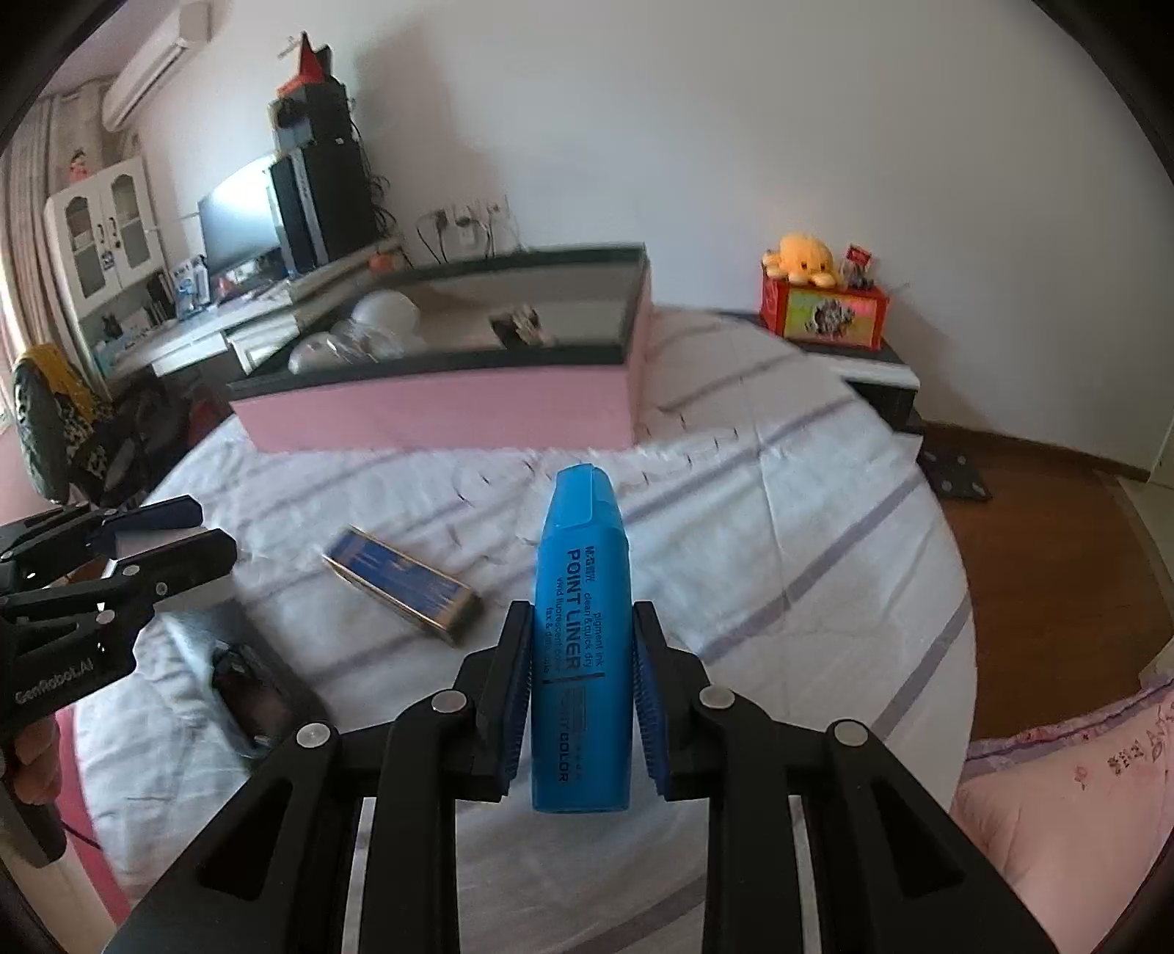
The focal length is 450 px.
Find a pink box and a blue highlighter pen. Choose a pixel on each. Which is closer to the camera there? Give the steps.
Pink box: at (572, 392), depth ≈ 20.7 cm
Blue highlighter pen: at (580, 690), depth ≈ 9.1 cm
Compare the depths: 9.1 < 20.7
Closer to the camera: blue highlighter pen
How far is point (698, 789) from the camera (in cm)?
6.2
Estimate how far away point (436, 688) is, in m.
0.14
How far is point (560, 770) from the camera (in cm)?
8.3
